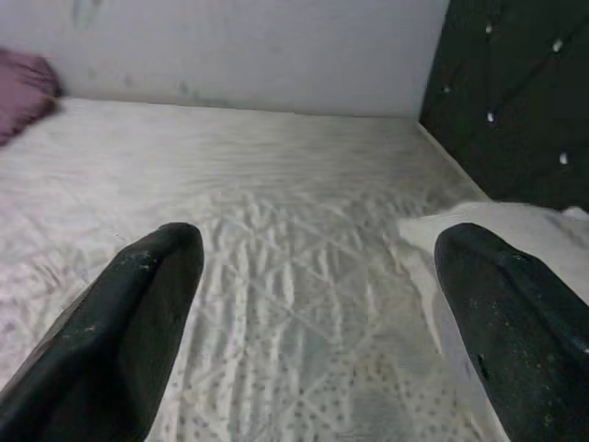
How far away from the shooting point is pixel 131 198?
784 mm

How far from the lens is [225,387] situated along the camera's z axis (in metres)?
0.458

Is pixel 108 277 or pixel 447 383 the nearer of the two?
pixel 108 277

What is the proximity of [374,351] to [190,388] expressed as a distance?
24.7 cm

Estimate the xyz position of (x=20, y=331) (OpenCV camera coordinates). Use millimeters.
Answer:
(-372, 149, 502)

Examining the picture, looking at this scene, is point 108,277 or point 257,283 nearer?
point 108,277

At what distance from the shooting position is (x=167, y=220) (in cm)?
72.7

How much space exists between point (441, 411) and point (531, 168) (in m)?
0.552

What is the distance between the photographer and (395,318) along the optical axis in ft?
1.889

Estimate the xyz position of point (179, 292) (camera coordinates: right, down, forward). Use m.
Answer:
(-0.028, 0.017, 0.087)

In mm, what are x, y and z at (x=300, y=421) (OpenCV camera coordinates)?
(3, 233, 433)

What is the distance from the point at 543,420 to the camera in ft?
0.206

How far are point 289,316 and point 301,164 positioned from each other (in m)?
0.504

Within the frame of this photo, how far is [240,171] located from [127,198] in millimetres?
264

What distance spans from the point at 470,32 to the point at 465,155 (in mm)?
329

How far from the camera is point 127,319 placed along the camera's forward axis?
61 millimetres

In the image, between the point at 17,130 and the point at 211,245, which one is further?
the point at 17,130

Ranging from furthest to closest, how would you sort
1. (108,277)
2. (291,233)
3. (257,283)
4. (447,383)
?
(291,233) → (257,283) → (447,383) → (108,277)

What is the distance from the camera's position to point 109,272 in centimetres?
7.0

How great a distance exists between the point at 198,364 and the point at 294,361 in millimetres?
125

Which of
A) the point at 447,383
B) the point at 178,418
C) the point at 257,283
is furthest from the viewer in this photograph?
the point at 257,283

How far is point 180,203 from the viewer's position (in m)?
0.778

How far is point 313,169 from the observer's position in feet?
3.114
